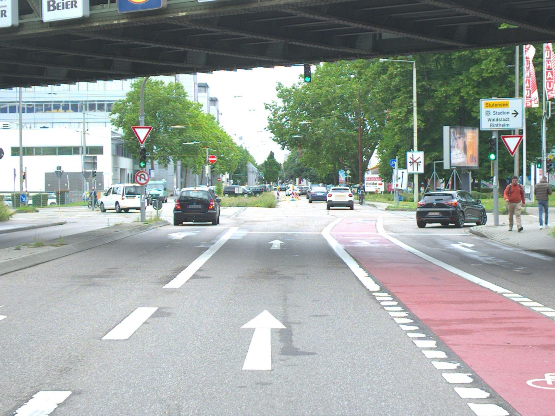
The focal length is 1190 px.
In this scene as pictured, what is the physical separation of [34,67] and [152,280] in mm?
19728

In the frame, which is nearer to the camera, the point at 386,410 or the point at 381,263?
the point at 386,410

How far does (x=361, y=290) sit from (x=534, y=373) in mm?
8112

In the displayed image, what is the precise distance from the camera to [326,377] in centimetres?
976

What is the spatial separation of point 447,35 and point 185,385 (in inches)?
832

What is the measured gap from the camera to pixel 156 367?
10.2 meters

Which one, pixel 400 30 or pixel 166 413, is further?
pixel 400 30

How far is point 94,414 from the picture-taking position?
8.07 metres

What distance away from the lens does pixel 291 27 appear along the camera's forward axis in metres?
28.4

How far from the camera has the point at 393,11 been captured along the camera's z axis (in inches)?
1054

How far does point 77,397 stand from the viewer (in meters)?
8.63

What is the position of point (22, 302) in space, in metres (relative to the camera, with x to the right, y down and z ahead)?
(-3.31, 1.21, 15.45)

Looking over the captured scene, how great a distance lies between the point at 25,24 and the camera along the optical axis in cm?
2697

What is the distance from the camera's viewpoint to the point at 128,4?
27723mm

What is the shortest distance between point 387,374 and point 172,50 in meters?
24.8

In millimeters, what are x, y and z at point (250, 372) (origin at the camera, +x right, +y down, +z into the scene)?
(-229, 1378, 10052)

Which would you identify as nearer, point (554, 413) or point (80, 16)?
point (554, 413)

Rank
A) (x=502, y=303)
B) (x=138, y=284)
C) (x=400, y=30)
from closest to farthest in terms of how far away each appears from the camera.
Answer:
(x=502, y=303), (x=138, y=284), (x=400, y=30)

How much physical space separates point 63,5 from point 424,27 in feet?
27.7

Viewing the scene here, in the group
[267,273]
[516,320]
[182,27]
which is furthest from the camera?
[182,27]

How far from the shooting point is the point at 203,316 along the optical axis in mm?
14286

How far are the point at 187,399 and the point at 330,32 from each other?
879 inches

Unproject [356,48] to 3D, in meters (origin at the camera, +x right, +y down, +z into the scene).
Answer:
(2.08, -4.18, 31.27)
